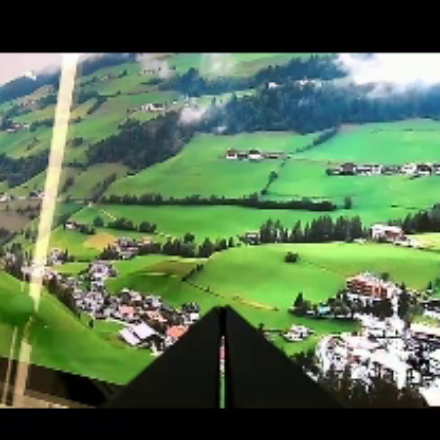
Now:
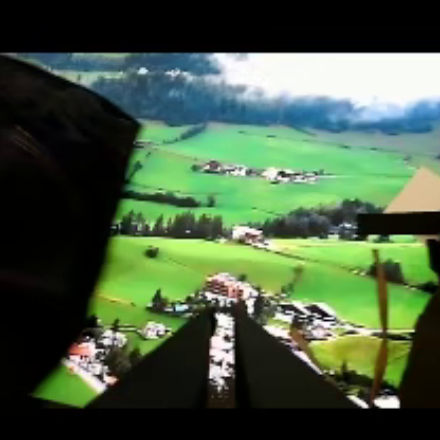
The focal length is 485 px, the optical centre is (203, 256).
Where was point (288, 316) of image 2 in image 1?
[437, 312]
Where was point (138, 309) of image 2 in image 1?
[281, 313]
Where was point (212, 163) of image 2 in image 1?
[347, 165]
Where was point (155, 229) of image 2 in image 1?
[293, 235]
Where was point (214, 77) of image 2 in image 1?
[342, 79]
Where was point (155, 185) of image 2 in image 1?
[291, 192]
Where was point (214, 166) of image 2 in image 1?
[349, 167]
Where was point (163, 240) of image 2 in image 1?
[302, 245]
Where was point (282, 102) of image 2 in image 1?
[416, 93]
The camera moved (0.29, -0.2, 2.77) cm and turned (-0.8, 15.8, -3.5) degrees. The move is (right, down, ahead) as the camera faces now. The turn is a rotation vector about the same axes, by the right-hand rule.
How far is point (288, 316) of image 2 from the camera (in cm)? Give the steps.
Same point in image 1: (437, 312)
Lens distortion: small
Without the rotation = (437, 312) rotated by (0.8, -15.8, 3.5) degrees = (285, 310)
Shift in y = 310 − 316 = -6 px, too small to triangulate
Depth ≈ 45.4 cm
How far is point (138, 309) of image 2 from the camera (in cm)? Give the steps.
Same point in image 1: (281, 313)
Lens distortion: small
Without the rotation = (281, 313) rotated by (0.8, -15.8, 3.5) degrees = (143, 306)
Shift in x = 143 − 138 = 5 px, too small to triangulate
Depth ≈ 47.4 cm
